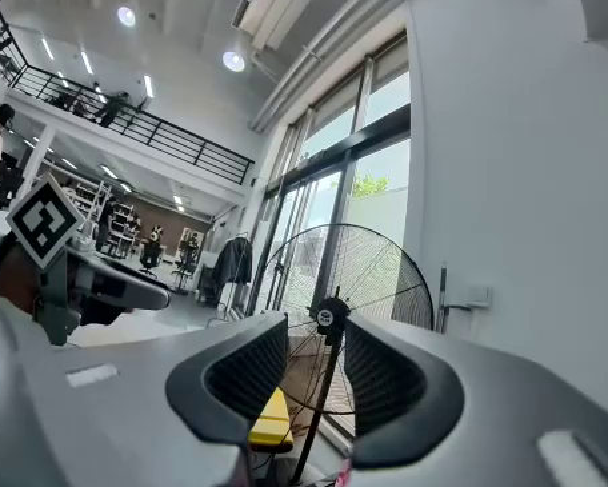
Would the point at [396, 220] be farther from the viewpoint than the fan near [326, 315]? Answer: Yes.
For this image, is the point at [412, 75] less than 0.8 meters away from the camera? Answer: No.
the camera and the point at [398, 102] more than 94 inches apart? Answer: No.
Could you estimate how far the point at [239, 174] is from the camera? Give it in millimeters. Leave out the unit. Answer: 4590
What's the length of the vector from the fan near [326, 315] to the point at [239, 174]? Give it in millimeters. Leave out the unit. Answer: 4572
